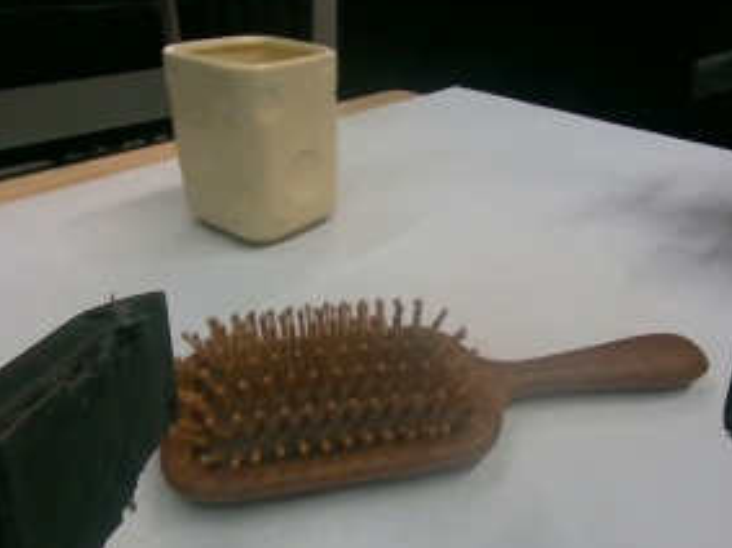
1. Which is nearer in depth, the cup or the hairbrush?
Options: the hairbrush | the cup
the hairbrush
2. Roughly how far is the brush handle located at (x=642, y=363) from the cup located at (x=252, y=84) in the actual scene?
Options: 39 cm | 62 cm | 24 cm
24 cm
3. Does a 20 cm opening suffice to grasp the cup across its width?
Options: No | Yes
Yes
4. What's the z-distance of the brush handle from the camera?
Options: 40 cm | 16 cm | 64 cm | 25 cm
25 cm
